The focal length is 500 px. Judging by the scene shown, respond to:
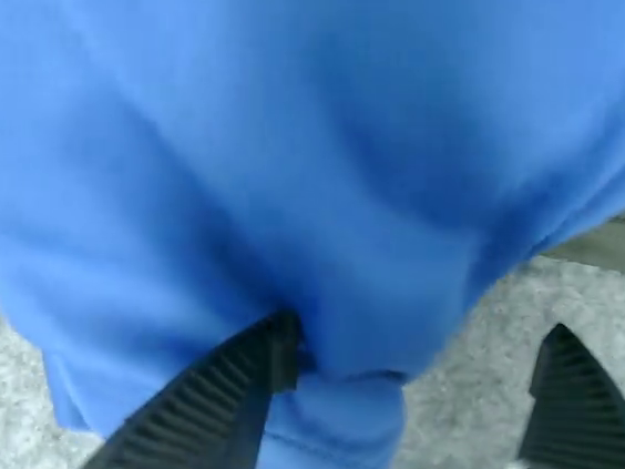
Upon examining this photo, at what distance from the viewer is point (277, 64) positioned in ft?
0.415

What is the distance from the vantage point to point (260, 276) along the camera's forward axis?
0.141 meters

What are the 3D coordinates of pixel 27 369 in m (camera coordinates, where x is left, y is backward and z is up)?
(0.109, -0.192, -0.052)

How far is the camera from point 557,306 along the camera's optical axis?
0.586ft

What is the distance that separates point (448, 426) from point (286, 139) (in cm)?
12.6

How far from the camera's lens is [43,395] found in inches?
7.60

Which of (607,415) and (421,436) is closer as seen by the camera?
(607,415)

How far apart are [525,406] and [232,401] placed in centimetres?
13.3

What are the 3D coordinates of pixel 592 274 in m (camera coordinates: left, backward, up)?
(-0.099, -0.177, -0.014)

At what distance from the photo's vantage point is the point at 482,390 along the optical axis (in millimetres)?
184

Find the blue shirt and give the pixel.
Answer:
(319, 200)

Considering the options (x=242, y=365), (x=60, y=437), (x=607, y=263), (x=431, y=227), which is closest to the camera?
(x=242, y=365)

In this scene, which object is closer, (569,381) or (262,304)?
(569,381)

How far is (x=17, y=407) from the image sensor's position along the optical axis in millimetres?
194

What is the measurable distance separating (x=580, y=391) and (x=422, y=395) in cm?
9.5

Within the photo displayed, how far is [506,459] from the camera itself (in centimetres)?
18.8

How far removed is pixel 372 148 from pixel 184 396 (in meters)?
0.076

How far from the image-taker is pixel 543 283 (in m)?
0.177
